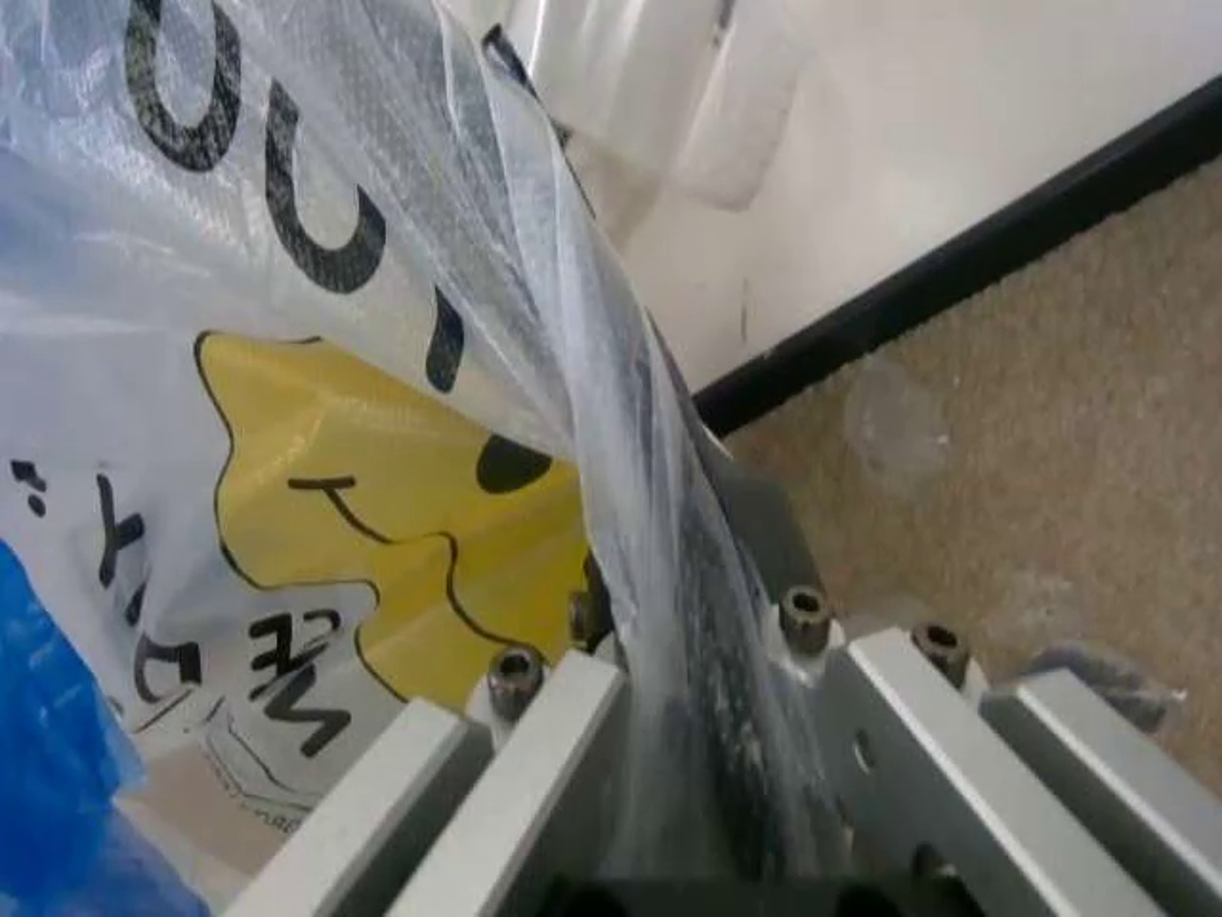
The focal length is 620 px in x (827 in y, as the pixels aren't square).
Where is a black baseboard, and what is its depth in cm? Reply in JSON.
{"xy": [1165, 148], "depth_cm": 41.3}
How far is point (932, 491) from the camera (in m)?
0.459
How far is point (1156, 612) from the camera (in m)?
0.362
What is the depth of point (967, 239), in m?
0.457
